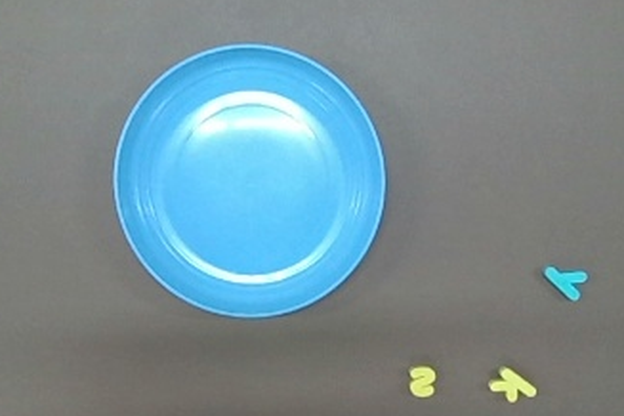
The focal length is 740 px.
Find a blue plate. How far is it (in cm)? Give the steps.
Location: (249, 157)
Edge pixels: (249, 46), (249, 317)
Apparent size = 317 - 46 = 271 px
Real size: about 19.7 cm
Depth = focal length * real size / apparent size = 740 * 19.7 / 271 = 53.8 cm
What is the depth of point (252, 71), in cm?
53.6
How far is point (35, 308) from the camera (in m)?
0.582
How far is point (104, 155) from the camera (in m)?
0.561
